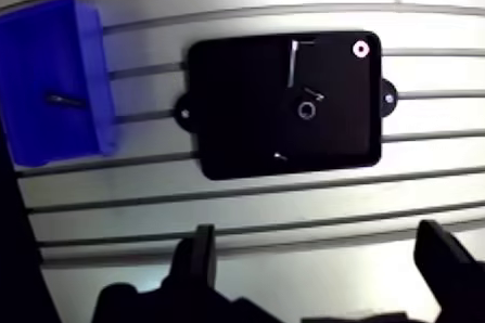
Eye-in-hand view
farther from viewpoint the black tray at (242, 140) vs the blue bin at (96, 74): The black tray
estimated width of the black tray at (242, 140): 0.152 m
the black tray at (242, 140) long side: 0.247 m
